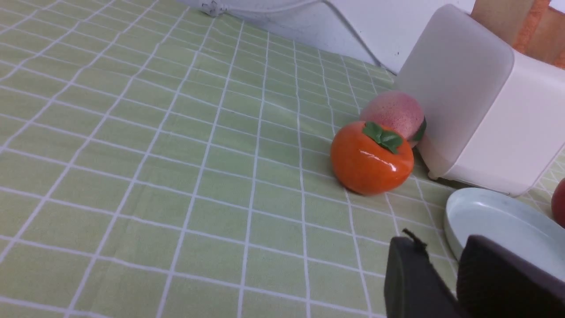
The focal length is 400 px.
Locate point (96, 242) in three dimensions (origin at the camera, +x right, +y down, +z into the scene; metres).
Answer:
(-0.122, 0.051, 0.257)

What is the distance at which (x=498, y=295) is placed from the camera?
0.307 ft

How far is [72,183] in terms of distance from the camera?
0.952 feet

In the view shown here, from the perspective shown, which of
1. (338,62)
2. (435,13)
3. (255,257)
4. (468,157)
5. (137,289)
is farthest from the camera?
(338,62)

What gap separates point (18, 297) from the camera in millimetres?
212

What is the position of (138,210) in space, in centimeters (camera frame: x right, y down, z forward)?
(-10.7, 3.4, 29.1)

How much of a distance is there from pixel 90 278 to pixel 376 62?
2.165ft

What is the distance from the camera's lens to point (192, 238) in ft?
0.94

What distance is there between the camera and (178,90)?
457 mm

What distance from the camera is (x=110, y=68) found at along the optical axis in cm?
44.4

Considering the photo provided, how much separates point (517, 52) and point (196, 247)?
1.130ft

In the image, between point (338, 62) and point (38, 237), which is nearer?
point (38, 237)

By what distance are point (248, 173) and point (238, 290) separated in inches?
5.27

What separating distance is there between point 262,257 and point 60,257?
5.18 inches

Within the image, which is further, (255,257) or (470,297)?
(255,257)

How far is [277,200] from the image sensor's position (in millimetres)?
358

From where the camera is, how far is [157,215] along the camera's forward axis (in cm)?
29.3

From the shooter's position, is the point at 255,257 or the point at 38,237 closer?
the point at 38,237

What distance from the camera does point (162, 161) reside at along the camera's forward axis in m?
0.35

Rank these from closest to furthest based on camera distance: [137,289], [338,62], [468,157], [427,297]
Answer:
[427,297], [137,289], [468,157], [338,62]

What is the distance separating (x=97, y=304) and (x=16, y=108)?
0.674 ft

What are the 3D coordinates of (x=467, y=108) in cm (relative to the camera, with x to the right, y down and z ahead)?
(18.8, -5.7, 41.3)

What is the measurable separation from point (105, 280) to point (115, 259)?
16 millimetres
